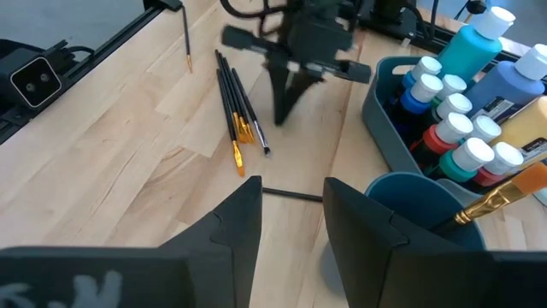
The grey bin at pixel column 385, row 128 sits 33.8 cm from the camera.
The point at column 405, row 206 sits 22.5 cm from the camera.
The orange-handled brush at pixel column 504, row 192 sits 16.5 cm from the camera.
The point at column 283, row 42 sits 29.8 cm from the camera.
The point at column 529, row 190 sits 15.8 cm from the camera.
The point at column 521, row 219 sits 35.1 cm from the camera.
